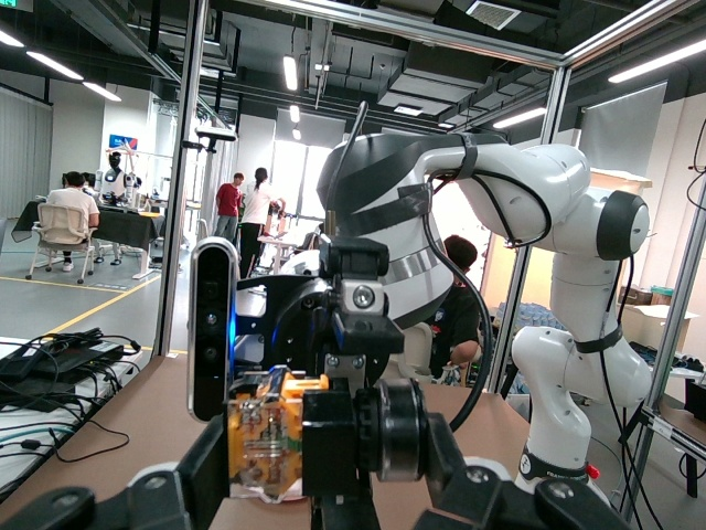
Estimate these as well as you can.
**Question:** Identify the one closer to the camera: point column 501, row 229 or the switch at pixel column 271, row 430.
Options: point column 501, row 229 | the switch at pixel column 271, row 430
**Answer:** the switch at pixel column 271, row 430

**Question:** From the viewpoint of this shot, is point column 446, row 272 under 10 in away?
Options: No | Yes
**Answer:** No

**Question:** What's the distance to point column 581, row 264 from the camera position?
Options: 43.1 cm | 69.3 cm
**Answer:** 69.3 cm

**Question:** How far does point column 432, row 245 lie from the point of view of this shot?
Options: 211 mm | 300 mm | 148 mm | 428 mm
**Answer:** 428 mm

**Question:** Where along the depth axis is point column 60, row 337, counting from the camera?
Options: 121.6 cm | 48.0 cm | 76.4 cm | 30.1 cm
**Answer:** 121.6 cm

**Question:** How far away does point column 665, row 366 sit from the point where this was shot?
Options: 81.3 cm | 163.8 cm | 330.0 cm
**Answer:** 163.8 cm

